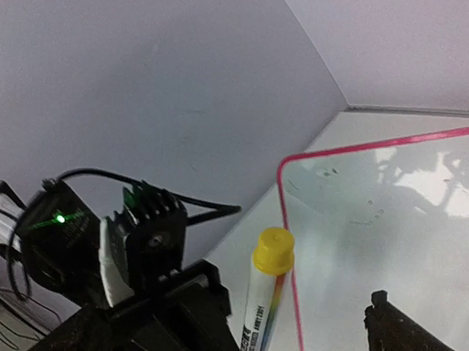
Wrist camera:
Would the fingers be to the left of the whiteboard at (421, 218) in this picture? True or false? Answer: true
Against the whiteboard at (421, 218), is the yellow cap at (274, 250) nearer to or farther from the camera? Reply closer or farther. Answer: closer
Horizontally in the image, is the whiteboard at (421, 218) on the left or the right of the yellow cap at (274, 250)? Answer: right
